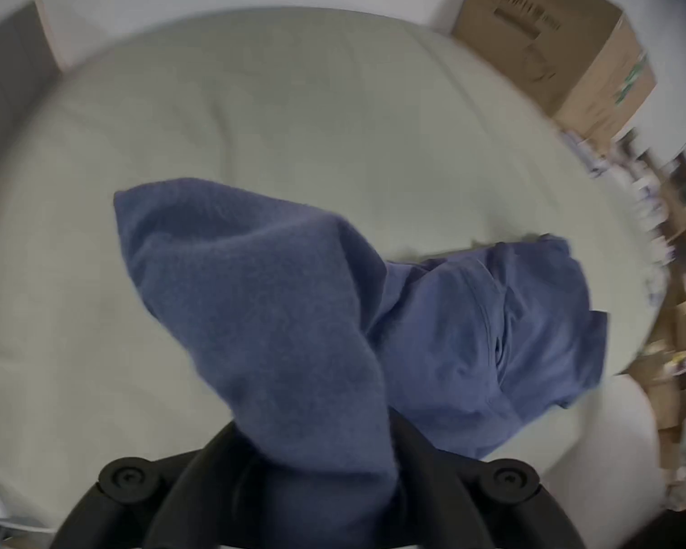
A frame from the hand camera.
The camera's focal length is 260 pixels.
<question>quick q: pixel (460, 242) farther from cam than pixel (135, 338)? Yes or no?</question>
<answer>Yes</answer>
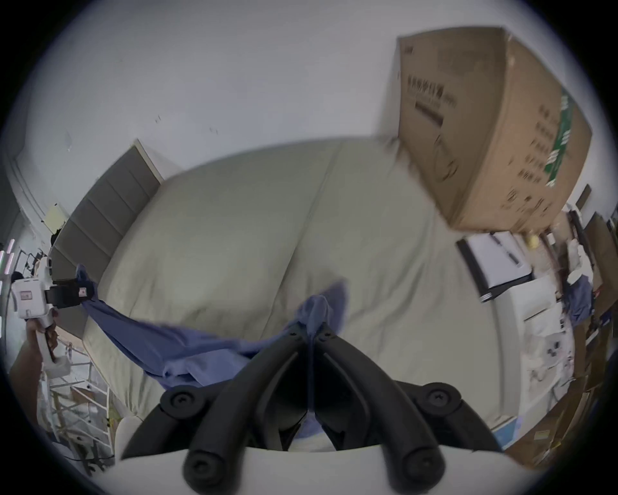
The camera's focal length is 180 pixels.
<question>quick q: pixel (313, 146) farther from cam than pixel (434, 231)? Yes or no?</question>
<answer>Yes</answer>
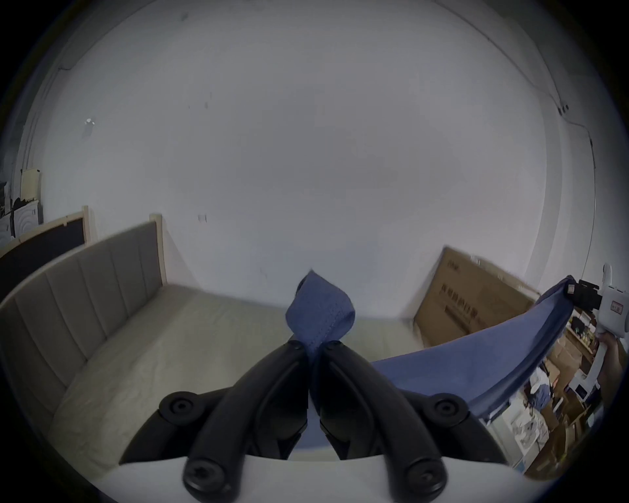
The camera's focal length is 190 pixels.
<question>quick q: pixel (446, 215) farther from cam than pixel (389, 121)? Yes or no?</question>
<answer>Yes</answer>
